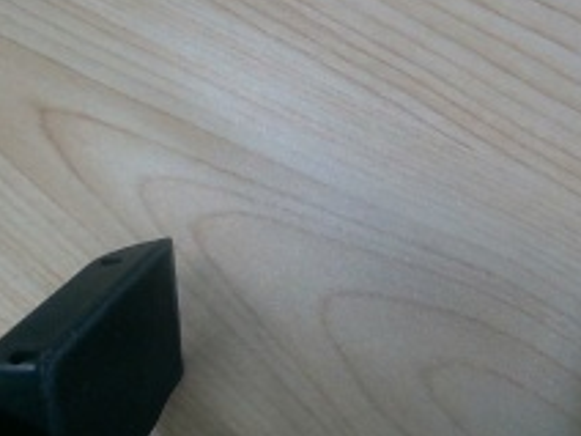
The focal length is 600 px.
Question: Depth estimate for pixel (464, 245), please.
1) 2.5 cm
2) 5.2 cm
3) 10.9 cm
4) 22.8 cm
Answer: 3

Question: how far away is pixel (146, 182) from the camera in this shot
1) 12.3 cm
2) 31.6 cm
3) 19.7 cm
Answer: 1

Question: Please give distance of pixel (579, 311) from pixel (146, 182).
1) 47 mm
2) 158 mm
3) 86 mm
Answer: 3

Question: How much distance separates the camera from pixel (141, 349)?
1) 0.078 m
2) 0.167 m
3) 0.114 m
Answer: 1

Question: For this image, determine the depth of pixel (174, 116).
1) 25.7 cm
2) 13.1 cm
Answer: 2

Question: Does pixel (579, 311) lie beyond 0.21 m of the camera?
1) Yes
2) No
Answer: 2

